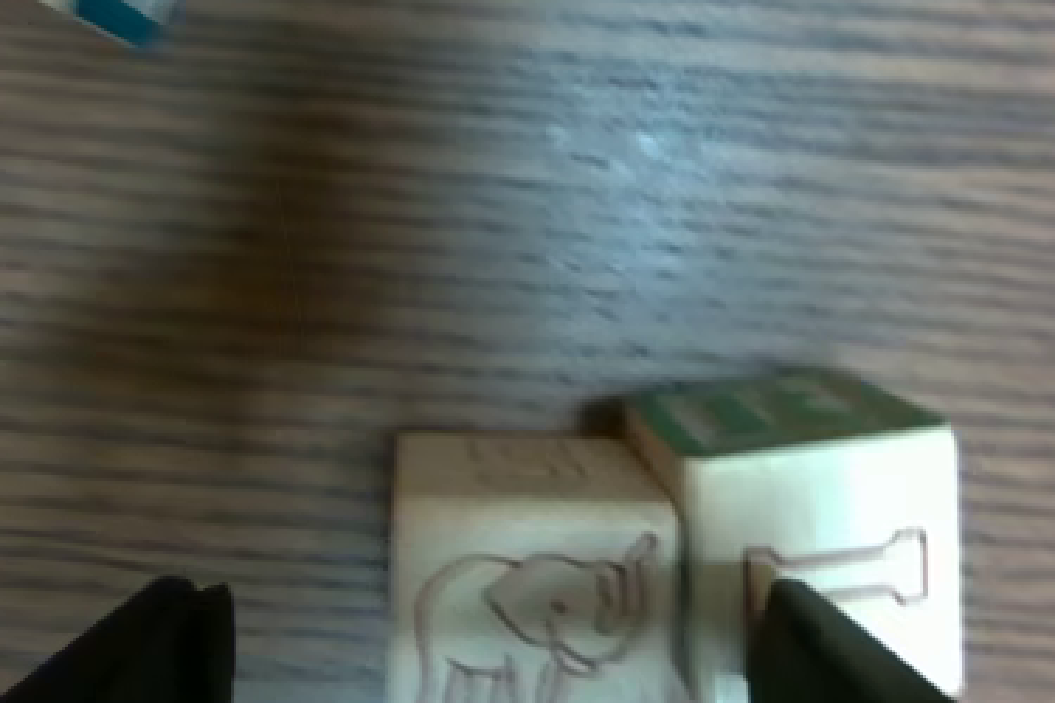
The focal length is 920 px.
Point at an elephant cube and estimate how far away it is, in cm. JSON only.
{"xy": [533, 516], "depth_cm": 9.7}
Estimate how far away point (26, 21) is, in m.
0.118
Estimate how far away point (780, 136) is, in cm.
12.4
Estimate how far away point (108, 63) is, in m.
0.119
